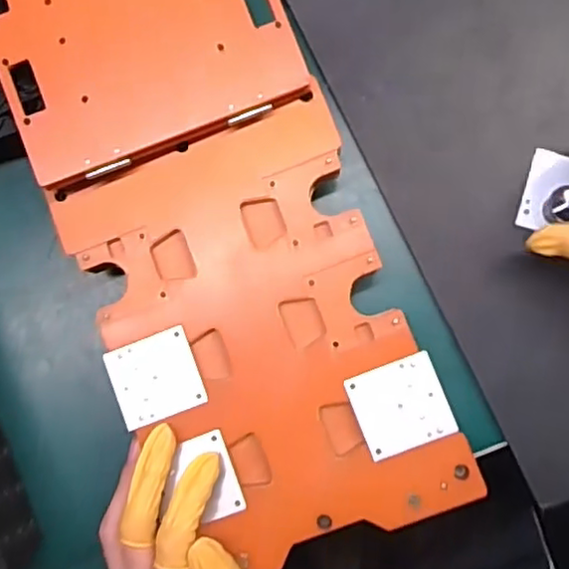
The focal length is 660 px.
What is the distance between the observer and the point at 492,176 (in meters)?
0.392

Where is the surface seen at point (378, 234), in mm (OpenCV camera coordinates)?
(57, -31, 404)

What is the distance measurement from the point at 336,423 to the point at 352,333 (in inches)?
1.93

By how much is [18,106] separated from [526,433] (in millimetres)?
339

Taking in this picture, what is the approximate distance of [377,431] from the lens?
357 millimetres

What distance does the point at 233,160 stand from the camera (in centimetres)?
37.4

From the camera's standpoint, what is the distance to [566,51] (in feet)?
1.321

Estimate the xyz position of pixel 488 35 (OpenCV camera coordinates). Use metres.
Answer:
(0.123, -0.151, 0.404)

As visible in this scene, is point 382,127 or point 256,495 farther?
point 382,127

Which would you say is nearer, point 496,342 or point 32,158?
point 32,158

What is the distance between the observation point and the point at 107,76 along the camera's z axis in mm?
358

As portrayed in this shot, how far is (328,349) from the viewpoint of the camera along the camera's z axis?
14.35 inches

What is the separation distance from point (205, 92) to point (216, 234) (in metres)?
0.079

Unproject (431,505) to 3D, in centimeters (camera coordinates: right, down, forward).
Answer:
(7.6, 11.5, 35.2)

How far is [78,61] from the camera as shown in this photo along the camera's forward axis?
1.170ft

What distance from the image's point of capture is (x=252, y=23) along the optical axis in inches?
14.23

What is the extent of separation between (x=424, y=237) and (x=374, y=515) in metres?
0.160

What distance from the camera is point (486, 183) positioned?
15.44 inches

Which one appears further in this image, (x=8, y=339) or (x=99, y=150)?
(x=8, y=339)

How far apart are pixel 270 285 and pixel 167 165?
0.091m

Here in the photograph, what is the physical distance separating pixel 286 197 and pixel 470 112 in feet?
0.405
